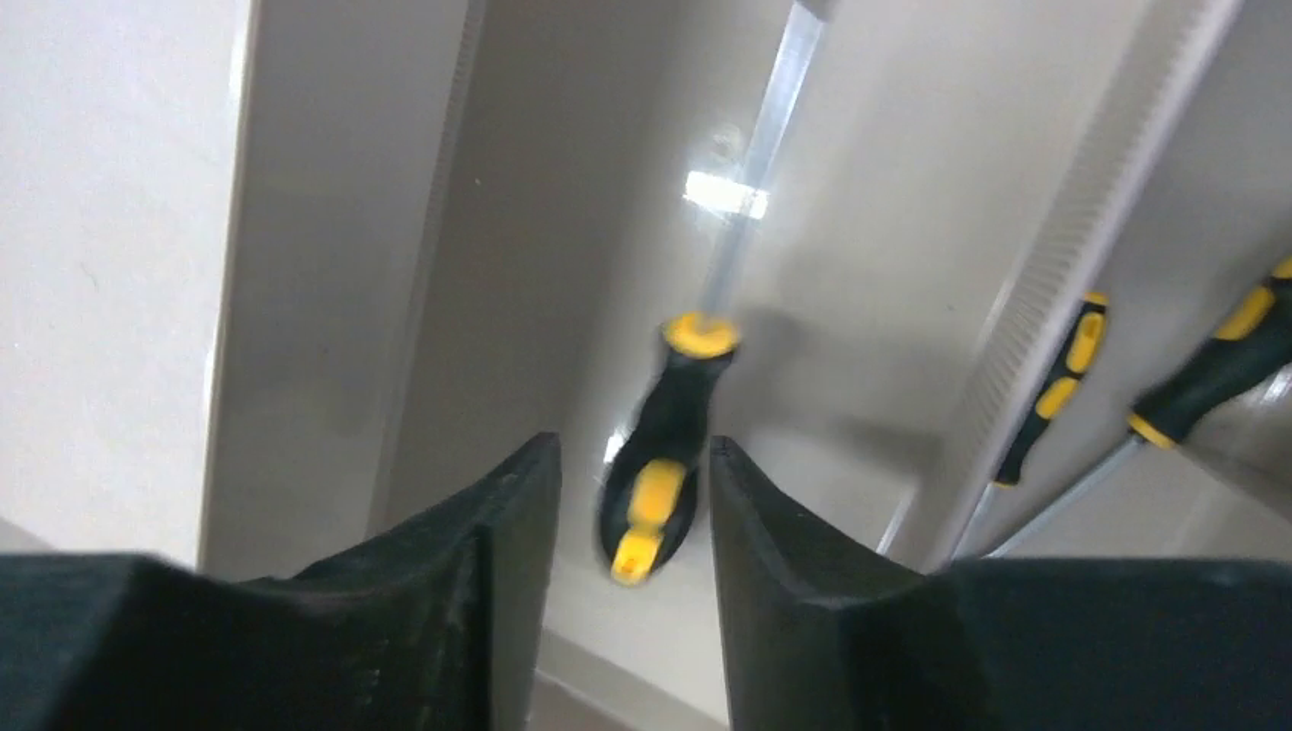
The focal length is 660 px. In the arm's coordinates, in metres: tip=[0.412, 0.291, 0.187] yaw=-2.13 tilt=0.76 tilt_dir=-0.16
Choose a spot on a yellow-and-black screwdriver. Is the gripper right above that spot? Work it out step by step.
Yellow-and-black screwdriver: pixel (648, 503)
Going straight down, the gripper lands at: (639, 440)
Gap right in the picture ≈ 0.004 m
Gap up in the picture ≈ -0.013 m
Picture right, in the arm's axes = (cos(yaw), sin(yaw)) = (cos(-2.13), sin(-2.13)) = (-0.531, -0.848)
Picture up, in the arm's axes = (-sin(yaw), cos(yaw)) = (0.848, -0.531)
Move = gap right × picture right + gap up × picture up = 0.004 × (-0.531, -0.848) + (-0.013) × (0.848, -0.531) = (-0.013, 0.004) m
Target = tip + move = (0.412, 0.291) + (-0.013, 0.004) = (0.399, 0.295) m
Length of the move = √((-0.013)² + 0.004²) = 0.014 m
Lined up (within 0.02 m)? 0.014 < 0.02, so yes
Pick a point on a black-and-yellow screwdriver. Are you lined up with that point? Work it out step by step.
Black-and-yellow screwdriver: pixel (1245, 354)
Going straight down, the gripper lands at: (639, 440)
Gap right in the picture ≈ 0.169 m
Gap up in the picture ≈ 0.005 m
Picture right, in the arm's axes = (cos(yaw), sin(yaw)) = (cos(-2.13), sin(-2.13)) = (-0.531, -0.848)
Picture up, in the arm's axes = (-sin(yaw), cos(yaw)) = (0.848, -0.531)
Move = gap right × picture right + gap up × picture up = 0.169 × (-0.531, -0.848) + 0.005 × (0.848, -0.531) = (-0.085, -0.146) m
Target = tip + move = (0.412, 0.291) + (-0.085, -0.146) = (0.327, 0.145) m
Length of the move = √((-0.085)² + (-0.146)²) = 0.169 m
Lined up (within 0.02 m)? 0.169 ≥ 0.02, so no
